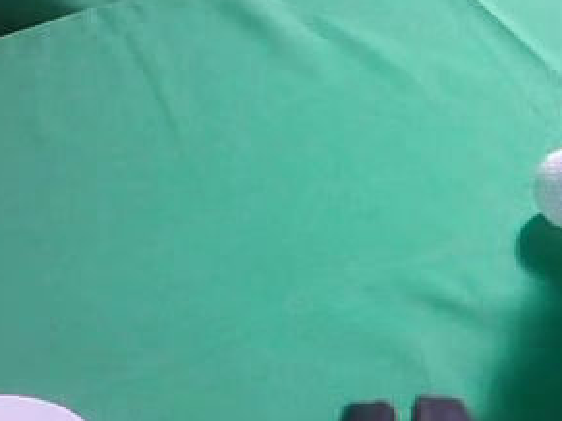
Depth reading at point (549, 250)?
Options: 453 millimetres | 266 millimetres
453 millimetres
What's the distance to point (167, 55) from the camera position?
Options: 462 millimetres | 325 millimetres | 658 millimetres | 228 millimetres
658 millimetres
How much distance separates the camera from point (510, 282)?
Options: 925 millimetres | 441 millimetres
441 millimetres
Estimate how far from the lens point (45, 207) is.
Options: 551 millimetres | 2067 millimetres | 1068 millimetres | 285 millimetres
551 millimetres
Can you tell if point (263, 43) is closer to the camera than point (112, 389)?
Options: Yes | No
No
